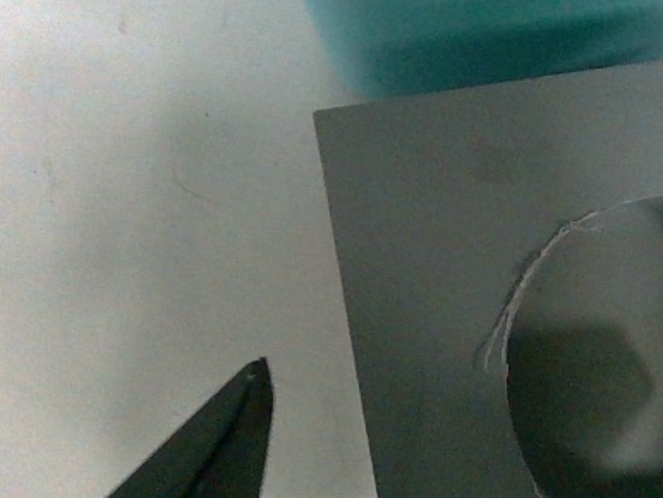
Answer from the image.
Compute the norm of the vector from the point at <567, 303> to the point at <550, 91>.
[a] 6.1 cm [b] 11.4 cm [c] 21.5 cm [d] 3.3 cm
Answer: d
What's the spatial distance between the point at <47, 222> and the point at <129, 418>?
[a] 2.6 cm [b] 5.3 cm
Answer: b
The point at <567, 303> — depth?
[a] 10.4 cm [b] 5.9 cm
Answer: a
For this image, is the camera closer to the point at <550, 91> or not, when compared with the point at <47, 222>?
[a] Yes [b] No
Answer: a
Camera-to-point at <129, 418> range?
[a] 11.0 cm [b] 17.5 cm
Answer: b
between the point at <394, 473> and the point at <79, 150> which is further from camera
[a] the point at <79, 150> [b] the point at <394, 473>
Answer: a
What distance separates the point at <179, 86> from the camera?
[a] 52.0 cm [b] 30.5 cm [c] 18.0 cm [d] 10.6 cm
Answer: c
